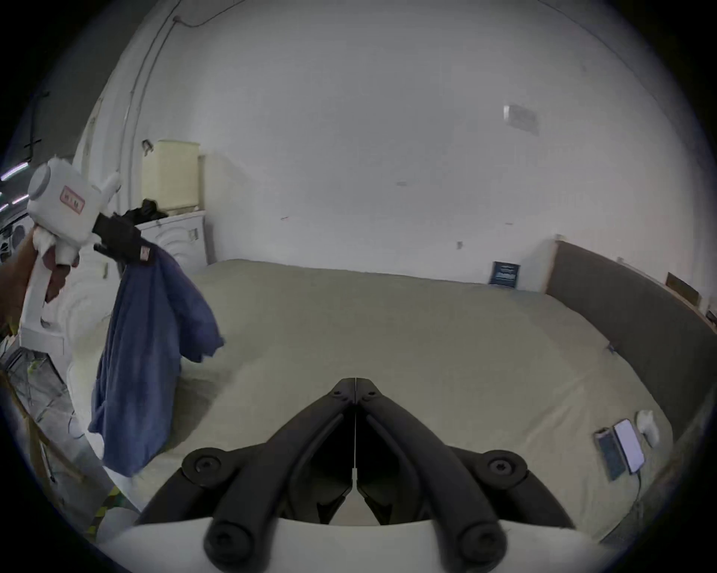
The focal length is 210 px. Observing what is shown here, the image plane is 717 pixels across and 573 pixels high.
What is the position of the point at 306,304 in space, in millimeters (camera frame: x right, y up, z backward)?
(-183, -62, -726)

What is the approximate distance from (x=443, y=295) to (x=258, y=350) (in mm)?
725

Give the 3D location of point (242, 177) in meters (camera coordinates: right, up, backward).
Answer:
(-0.709, 0.674, -1.063)

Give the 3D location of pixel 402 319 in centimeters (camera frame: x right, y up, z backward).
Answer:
(14.0, -10.1, -65.7)

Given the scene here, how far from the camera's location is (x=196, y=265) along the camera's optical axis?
3.822ft

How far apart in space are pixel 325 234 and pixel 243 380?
0.884 meters

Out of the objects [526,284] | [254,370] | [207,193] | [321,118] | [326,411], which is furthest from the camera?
[207,193]

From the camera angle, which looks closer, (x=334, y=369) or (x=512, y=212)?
(x=334, y=369)

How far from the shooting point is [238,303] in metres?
0.703

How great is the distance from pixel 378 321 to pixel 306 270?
0.633m

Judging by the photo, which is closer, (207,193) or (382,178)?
(382,178)

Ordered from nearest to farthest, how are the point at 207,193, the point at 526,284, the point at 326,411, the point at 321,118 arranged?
the point at 326,411, the point at 321,118, the point at 526,284, the point at 207,193

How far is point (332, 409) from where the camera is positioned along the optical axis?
7.8cm

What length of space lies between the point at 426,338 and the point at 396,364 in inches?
5.75

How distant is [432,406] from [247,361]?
0.413m

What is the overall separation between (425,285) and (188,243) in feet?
4.736

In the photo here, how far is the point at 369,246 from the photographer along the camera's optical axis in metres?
1.104

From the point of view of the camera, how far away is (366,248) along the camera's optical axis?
3.641 feet

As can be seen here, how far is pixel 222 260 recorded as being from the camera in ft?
4.259

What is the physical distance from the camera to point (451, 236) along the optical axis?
1.017 metres

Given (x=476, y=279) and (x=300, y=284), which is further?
(x=476, y=279)

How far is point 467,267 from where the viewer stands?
1058 millimetres

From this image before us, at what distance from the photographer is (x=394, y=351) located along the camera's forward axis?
0.505 m
